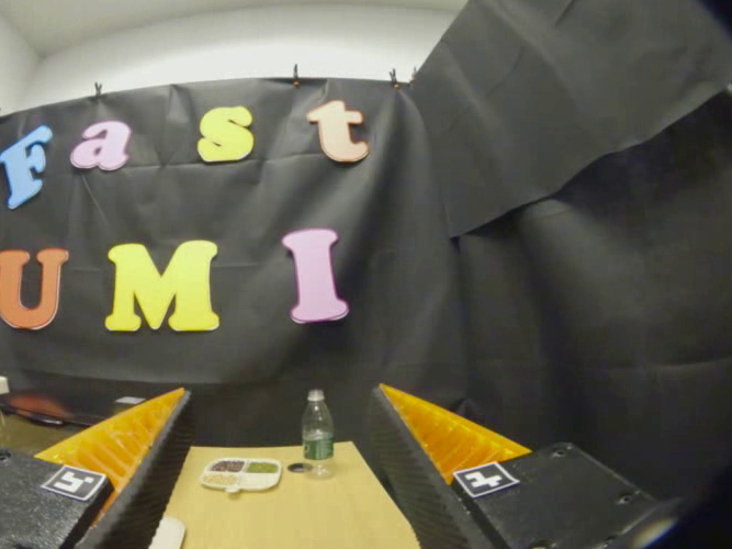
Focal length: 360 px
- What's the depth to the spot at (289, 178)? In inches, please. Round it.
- Close to 41 in.
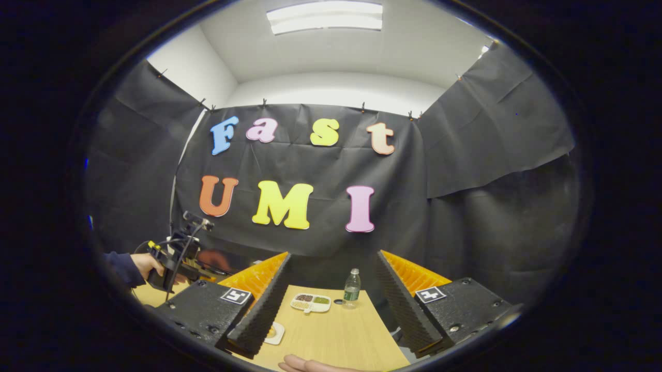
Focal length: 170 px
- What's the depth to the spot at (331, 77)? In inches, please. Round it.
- Close to 72 in.
